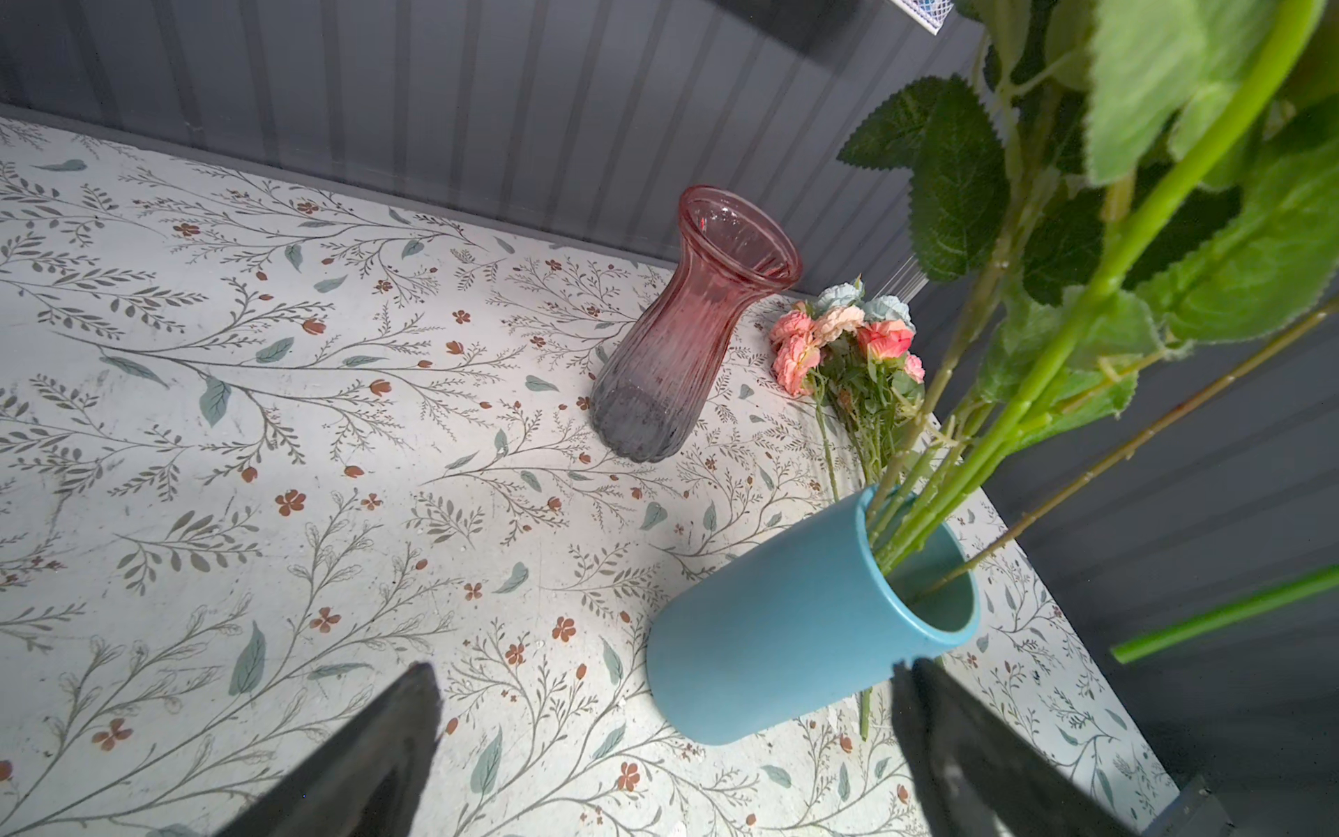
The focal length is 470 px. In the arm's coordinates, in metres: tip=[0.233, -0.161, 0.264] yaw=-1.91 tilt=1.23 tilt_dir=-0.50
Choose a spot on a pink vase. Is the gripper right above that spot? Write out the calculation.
Pink vase: pixel (653, 408)
Spot straight below the gripper: (483, 808)
Offset right in the picture ≈ 0.068 m
Offset up in the picture ≈ 0.247 m
Picture right, in the arm's axes = (cos(yaw), sin(yaw)) = (cos(-1.91), sin(-1.91)) = (-0.333, -0.943)
Picture up, in the arm's axes = (-sin(yaw), cos(yaw)) = (0.943, -0.333)
Move = offset right × picture right + offset up × picture up = 0.068 × (-0.333, -0.943) + 0.247 × (0.943, -0.333) = (0.210, -0.146) m
Goal = tip + move = (0.233, -0.161) + (0.210, -0.146) = (0.443, -0.307) m
Length of the move = √(0.210² + (-0.146)²) = 0.256 m
Lined up (within 0.02 m)? 0.256 ≥ 0.02, so no
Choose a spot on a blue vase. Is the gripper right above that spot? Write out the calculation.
Blue vase: pixel (792, 629)
Spot straight below the gripper: (483, 808)
Offset right in the picture ≈ 0.109 m
Offset up in the picture ≈ 0.055 m
Picture right, in the arm's axes = (cos(yaw), sin(yaw)) = (cos(-1.91), sin(-1.91)) = (-0.333, -0.943)
Picture up, in the arm's axes = (-sin(yaw), cos(yaw)) = (0.943, -0.333)
Move = offset right × picture right + offset up × picture up = 0.109 × (-0.333, -0.943) + 0.055 × (0.943, -0.333) = (0.016, -0.121) m
Goal = tip + move = (0.233, -0.161) + (0.016, -0.121) = (0.249, -0.282) m
Length of the move = √(0.016² + (-0.121)²) = 0.122 m
Lined up (within 0.02 m)? 0.122 ≥ 0.02, so no
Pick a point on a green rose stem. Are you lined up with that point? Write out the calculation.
Green rose stem: pixel (1132, 234)
Spot straight below the gripper: (483, 808)
Offset right in the picture ≈ 0.063 m
Offset up in the picture ≈ 0.064 m
Picture right, in the arm's axes = (cos(yaw), sin(yaw)) = (cos(-1.91), sin(-1.91)) = (-0.333, -0.943)
Picture up, in the arm's axes = (-sin(yaw), cos(yaw)) = (0.943, -0.333)
Move = offset right × picture right + offset up × picture up = 0.063 × (-0.333, -0.943) + 0.064 × (0.943, -0.333) = (0.039, -0.081) m
Goal = tip + move = (0.233, -0.161) + (0.039, -0.081) = (0.272, -0.242) m
Length of the move = √(0.039² + (-0.081)²) = 0.090 m
Lined up (within 0.02 m)? 0.090 ≥ 0.02, so no
